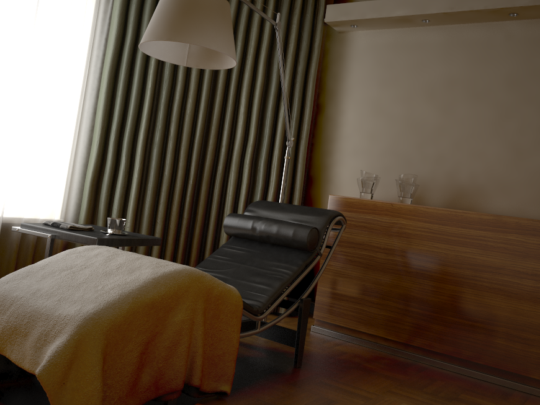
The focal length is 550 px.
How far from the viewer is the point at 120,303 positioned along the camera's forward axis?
182cm

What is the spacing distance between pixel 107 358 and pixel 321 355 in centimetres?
155

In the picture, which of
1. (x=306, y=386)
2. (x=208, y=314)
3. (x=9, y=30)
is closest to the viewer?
(x=208, y=314)

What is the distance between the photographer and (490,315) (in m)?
3.01

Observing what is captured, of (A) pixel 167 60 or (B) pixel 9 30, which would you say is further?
(B) pixel 9 30

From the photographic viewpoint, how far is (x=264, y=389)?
2.41 metres

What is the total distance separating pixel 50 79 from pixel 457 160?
2.71 meters

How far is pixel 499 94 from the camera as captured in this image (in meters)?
3.46

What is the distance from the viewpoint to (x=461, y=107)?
3.60 m

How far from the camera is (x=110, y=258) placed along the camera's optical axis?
217 centimetres

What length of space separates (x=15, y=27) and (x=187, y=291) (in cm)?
221

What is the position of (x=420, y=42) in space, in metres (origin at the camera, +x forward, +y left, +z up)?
(3.79, -1.06, 1.13)

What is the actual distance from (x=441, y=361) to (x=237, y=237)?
4.44 feet

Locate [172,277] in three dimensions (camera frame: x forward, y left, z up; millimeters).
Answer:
(2005, 352, -269)

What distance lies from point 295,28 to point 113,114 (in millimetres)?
1446

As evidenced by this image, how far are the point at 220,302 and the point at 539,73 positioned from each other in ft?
8.17

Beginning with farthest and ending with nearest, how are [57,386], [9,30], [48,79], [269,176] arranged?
[269,176]
[48,79]
[9,30]
[57,386]

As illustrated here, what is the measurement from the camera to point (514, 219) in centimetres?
296

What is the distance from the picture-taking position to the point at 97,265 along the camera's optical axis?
210 centimetres

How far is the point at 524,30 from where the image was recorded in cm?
341

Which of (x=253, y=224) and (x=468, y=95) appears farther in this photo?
(x=468, y=95)

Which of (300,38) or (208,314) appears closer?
(208,314)

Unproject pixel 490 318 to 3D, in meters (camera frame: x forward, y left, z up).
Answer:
(3.01, -1.19, -0.63)
